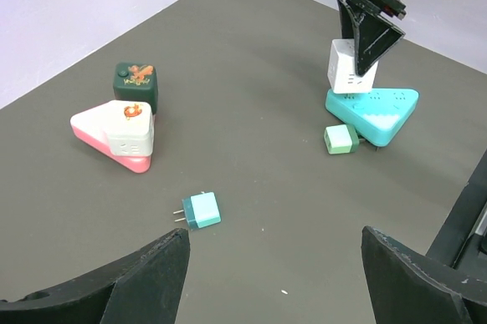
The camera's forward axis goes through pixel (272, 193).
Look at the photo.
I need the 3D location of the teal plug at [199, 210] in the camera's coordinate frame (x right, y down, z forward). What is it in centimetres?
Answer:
(-9.8, 2.2, 44.1)
